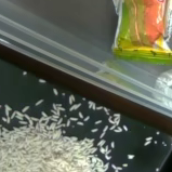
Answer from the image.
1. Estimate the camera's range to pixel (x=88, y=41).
I'd say 28.6 cm.
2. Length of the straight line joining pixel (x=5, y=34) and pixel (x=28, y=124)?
roughly 8.0 cm
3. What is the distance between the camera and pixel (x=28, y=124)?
Approximately 29.6 cm.
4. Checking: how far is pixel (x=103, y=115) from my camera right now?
I'd say 31.8 cm.
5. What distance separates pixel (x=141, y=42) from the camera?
About 25.4 cm from the camera.
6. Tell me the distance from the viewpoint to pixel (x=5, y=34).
Depth: 25.4 cm.
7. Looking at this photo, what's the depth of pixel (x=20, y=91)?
Roughly 28.3 cm.
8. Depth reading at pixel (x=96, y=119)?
31.7 cm from the camera.
